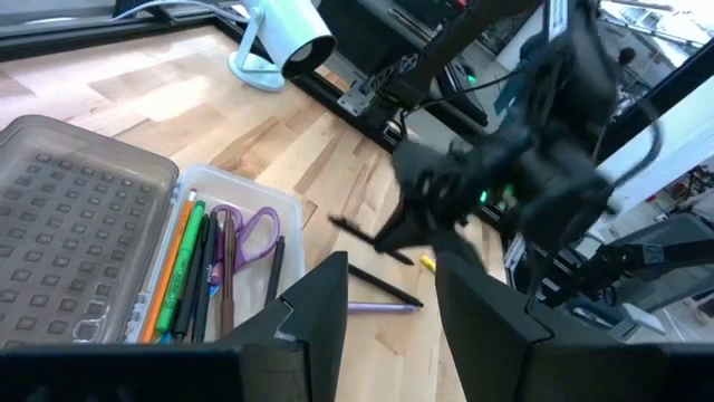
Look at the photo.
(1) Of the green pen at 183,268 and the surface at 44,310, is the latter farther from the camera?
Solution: nope
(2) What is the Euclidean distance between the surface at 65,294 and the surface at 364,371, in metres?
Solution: 0.281 meters
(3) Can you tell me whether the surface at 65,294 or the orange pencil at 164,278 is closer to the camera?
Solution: the surface at 65,294
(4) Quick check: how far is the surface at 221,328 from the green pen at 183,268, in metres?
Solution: 0.065 meters
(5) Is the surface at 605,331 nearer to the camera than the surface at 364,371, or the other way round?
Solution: the surface at 364,371
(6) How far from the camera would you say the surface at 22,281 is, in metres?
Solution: 0.263 meters
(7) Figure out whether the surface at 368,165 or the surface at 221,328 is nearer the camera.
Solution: the surface at 221,328
